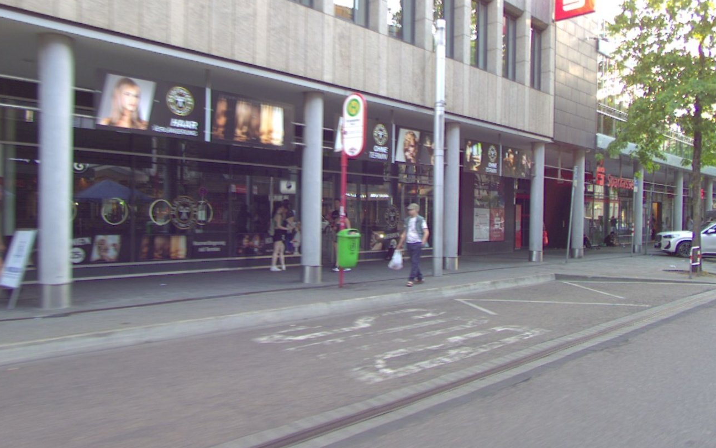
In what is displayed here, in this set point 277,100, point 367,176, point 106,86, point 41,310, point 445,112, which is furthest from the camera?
point 367,176

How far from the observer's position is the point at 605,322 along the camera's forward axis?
8.89 metres

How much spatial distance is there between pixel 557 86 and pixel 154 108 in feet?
47.1

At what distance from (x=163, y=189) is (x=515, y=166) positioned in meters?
11.7

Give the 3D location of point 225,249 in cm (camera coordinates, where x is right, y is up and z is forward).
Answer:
(-331, -60, 1341)

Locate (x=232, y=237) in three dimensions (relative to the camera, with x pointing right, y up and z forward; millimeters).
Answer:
(-3170, -330, 13552)

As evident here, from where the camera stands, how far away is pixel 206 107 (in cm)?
929

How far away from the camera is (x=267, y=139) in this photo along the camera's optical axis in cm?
1041

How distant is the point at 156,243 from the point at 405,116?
7058 mm

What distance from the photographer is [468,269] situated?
14.6 m

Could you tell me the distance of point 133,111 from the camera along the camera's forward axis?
27.7 feet

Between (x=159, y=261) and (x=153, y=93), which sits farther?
(x=159, y=261)

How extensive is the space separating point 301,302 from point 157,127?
143 inches

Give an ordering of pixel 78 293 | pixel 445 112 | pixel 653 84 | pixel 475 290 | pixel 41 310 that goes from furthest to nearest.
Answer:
pixel 653 84, pixel 445 112, pixel 475 290, pixel 78 293, pixel 41 310

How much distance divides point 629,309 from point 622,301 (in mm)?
897

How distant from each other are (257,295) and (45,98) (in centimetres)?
431

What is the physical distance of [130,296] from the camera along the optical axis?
8.59 m

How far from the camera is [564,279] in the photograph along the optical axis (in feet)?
45.9

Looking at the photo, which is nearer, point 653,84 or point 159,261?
point 159,261

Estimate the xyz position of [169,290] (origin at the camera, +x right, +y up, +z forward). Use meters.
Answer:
(-3.29, -1.11, 9.31)

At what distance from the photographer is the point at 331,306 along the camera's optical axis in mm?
8531

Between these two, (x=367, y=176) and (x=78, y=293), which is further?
(x=367, y=176)

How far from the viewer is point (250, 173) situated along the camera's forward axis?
18428 mm
